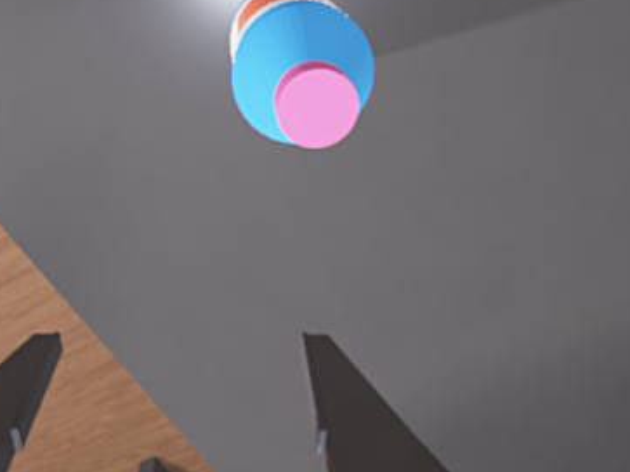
[request] From where the camera sits, does the bottle @ [302, 47] lie nearer than the spot at [153, 94]? Answer yes or no.
[reply] yes
[request] What is the depth value of the spot at [141, 245] (meters)?
[reply] approx. 0.394 metres
[request] Estimate the distance between the camera and the spot at [570, 278]. Give it in meters.
[reply] approx. 0.458 metres
[request] Tell me the distance from the viewpoint to the spot at [507, 111]. Give it in meters.
[reply] approx. 0.380 metres
